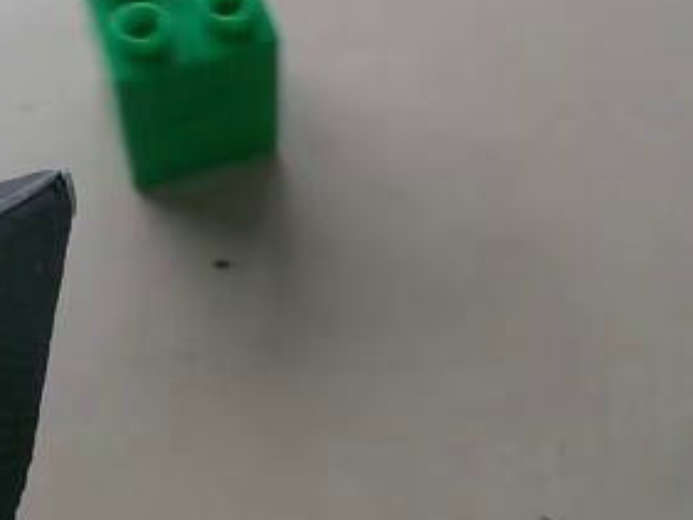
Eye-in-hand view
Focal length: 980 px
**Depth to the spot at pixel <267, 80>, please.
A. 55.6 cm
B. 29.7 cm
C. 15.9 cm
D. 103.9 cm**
C

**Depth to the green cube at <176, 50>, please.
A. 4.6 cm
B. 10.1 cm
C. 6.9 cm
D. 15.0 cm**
D

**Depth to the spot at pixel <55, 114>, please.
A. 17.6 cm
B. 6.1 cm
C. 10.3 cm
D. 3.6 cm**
A

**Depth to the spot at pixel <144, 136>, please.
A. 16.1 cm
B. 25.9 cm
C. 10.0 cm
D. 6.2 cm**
A

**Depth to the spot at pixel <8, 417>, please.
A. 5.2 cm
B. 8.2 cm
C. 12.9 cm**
B

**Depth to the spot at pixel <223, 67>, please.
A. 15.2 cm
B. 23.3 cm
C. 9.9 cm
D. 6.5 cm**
A

